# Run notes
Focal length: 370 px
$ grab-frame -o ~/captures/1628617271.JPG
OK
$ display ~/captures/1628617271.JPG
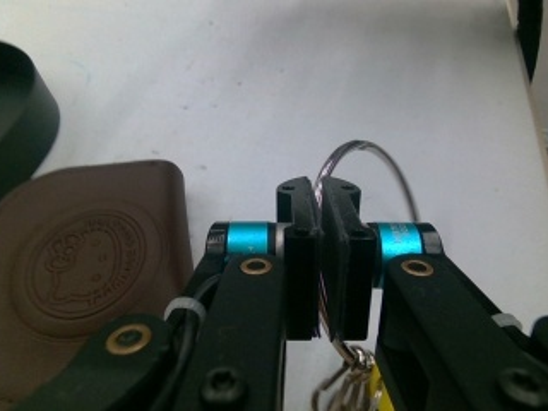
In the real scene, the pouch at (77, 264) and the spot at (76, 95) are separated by 159 mm, point to point.
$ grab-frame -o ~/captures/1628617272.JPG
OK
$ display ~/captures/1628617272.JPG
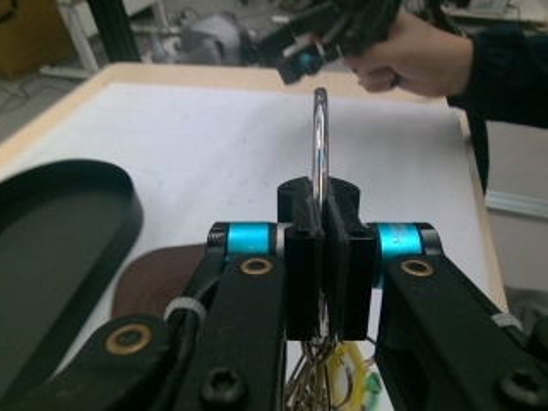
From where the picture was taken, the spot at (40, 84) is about 2057 mm away.
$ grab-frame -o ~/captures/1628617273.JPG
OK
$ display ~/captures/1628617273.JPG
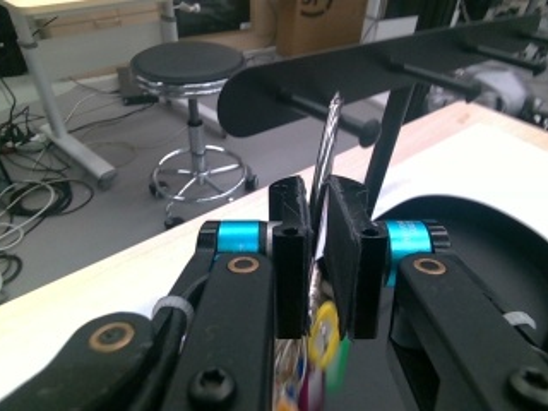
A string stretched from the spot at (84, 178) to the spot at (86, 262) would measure 443 mm.
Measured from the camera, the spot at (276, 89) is 133 mm away.
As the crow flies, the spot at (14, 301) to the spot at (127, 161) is 1313 mm.
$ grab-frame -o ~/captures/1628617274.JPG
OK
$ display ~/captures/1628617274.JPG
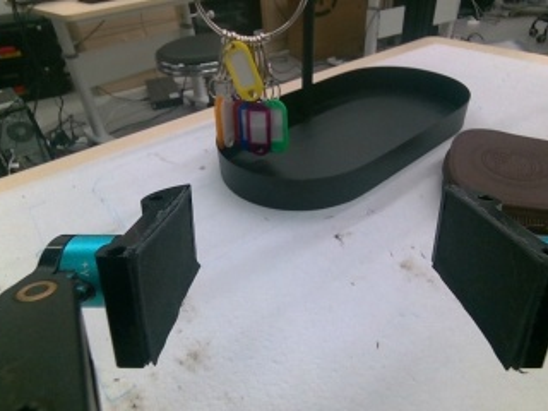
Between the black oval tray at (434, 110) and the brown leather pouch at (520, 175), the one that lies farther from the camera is the black oval tray.
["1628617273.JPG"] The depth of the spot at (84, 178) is 1419 mm.
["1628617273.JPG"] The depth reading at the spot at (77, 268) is 1094 mm.
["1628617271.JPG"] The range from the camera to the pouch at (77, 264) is 150 mm.
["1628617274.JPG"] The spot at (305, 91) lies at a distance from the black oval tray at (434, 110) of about 151 mm.
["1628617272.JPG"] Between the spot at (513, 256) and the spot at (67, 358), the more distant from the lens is the spot at (513, 256).
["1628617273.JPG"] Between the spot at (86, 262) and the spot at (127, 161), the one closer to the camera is the spot at (86, 262).
